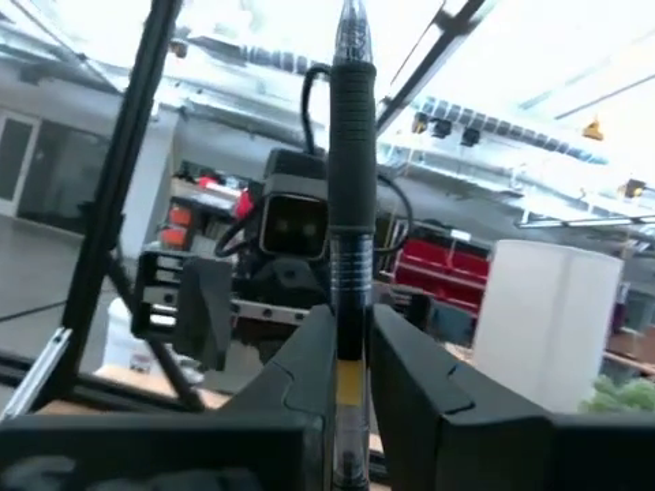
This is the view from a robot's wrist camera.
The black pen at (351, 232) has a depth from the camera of 0.3 feet.
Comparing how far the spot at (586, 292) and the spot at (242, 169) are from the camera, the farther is the spot at (242, 169).
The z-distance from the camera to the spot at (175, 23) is 2.1 feet.
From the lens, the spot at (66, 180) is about 14.9 feet away.
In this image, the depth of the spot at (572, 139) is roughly 13.4 feet.
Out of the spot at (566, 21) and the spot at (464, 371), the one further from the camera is the spot at (566, 21).
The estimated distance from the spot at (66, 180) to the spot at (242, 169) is 6.3 feet.
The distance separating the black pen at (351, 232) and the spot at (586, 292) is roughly 1.8 feet.
